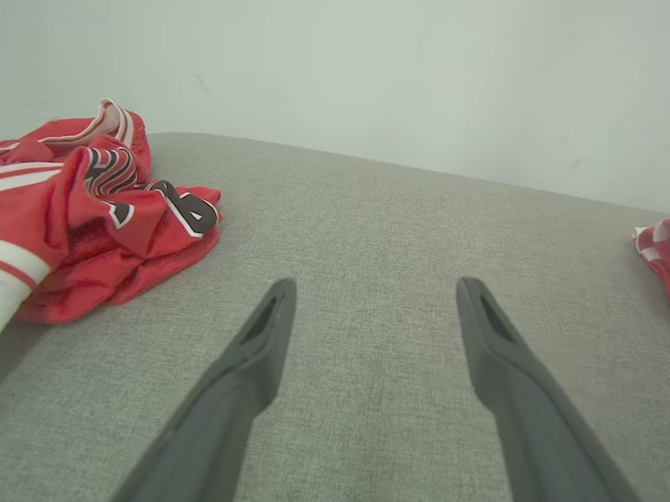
Question: Is it pixel (668, 22) or pixel (438, 468) that's farther from the camera? Tell me briefly.
Answer: My answer is pixel (668, 22).

Question: Who is nearer to the camera, pixel (95, 489) or pixel (464, 119)? Tell me briefly.
Answer: I'd say pixel (95, 489).

Question: What depth would a depth sensor at the camera report for pixel (111, 387) in mm? Tell me briefly.
Answer: That's 193 mm.

Question: How far is pixel (462, 462) from me, looking through this camera in mm? Tell me briefly.
Answer: About 170 mm from the camera.

Question: Where along the depth axis is pixel (612, 156), counting from the camera in mm? Tell me briefly.
Answer: Around 573 mm.

